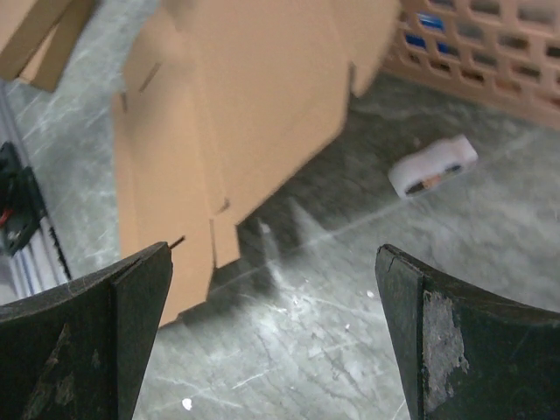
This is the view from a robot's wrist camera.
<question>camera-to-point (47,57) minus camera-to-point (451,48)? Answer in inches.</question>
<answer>12.4</answer>
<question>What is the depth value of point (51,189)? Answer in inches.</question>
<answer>18.3</answer>
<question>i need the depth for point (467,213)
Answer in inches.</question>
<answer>8.3</answer>
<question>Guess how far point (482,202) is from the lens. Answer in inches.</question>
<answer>8.2</answer>
